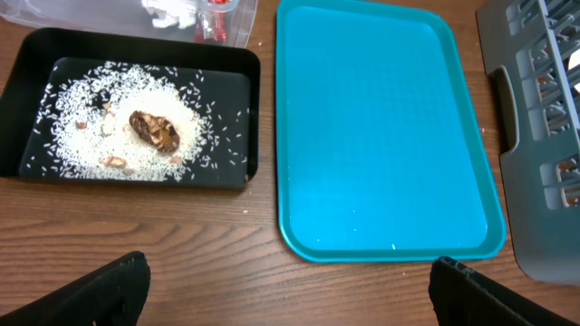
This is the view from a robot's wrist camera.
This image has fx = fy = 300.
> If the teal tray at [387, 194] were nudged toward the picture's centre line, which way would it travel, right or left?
left
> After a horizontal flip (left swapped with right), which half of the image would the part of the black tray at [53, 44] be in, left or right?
right
